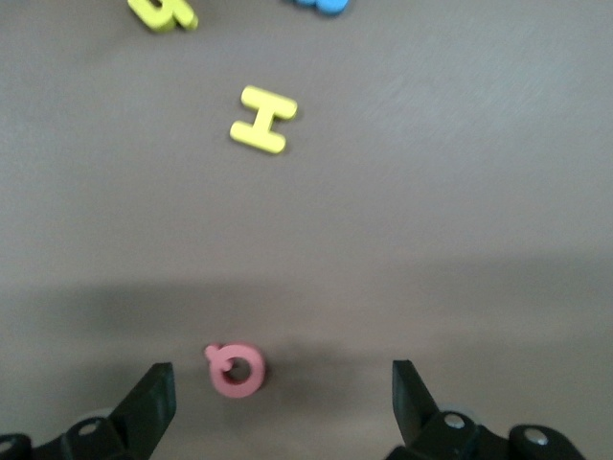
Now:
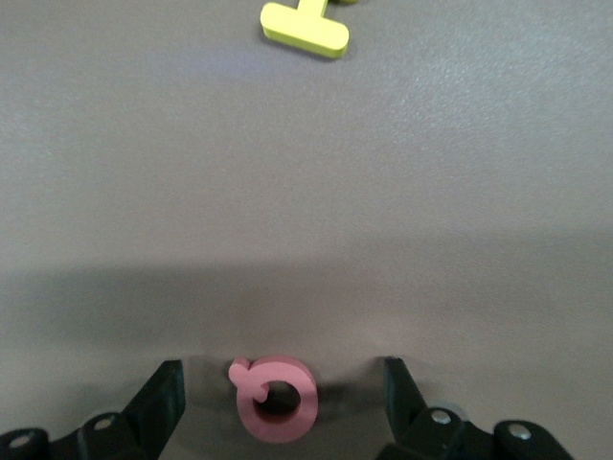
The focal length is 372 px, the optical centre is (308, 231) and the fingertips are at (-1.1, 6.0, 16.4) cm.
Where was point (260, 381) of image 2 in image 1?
[226, 357]
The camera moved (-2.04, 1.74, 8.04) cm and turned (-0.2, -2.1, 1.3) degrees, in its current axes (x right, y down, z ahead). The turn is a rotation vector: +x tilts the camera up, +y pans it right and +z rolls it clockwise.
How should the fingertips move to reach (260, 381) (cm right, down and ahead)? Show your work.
Same point in image 1: (226, 357)
Lens distortion: small
With the camera's turn undone = (226, 357) rotated by (0.2, 2.1, -1.3) degrees = (243, 356)
Shift in y = 356 - 381 = -25 px
Pixels from centre = 356 - 231 = 125 px
Depth = (focal length * move down - pixels from centre * move ahead) / shift = (372 * 1.74 - 125 * 8.04) / (-25) = (647.28 - 1005) / (-25) = -357.72 / (-25) = 14.3 cm
Right of the camera = (x - centre x) * depth / focal length = (260 - 308) * 14.3 / 372 = -1.8 cm
Down from the camera = (y - centre y) * depth / focal length = (381 - 231) * 14.3 / 372 = 5.8 cm
From the fingertips = (right, down, depth) - fingertips = (-1.8, 5.8, 14.3) - (-1.1, 6.0, 16.4) = (-0.7, -0.2, -2.1) cm
Between the fingers? yes
